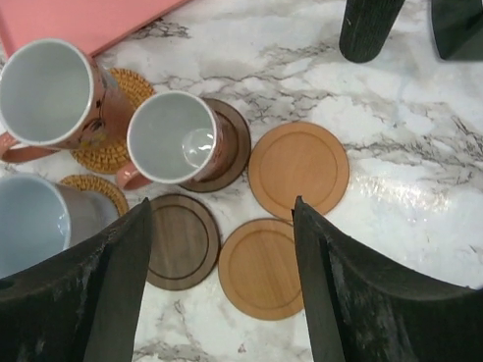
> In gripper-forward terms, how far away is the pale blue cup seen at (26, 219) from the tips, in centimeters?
Roughly 9.1 centimeters ahead of the tips.
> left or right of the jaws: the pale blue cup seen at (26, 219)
For the pale blue cup seen at (26, 219), it's left.
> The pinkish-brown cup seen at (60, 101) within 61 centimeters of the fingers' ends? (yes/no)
yes
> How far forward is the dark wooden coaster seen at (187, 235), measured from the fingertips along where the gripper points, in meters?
I'd say 0.099 meters.
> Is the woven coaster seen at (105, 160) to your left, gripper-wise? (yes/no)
yes
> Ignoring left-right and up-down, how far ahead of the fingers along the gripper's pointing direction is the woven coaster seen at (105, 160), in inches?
6.6 inches more.
